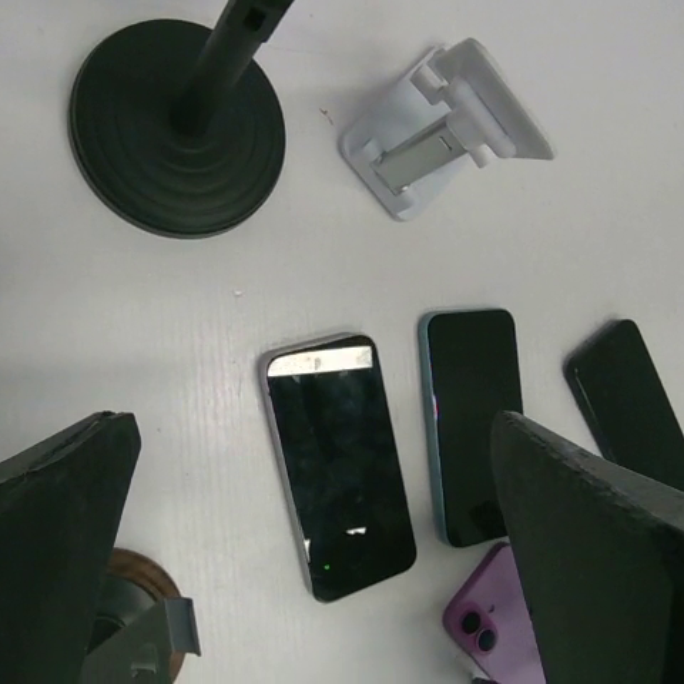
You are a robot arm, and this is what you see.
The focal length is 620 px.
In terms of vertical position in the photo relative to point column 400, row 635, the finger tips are further up.
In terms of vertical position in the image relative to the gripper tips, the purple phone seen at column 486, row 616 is further down.
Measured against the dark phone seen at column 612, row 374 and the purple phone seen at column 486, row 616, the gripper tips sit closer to the purple phone.
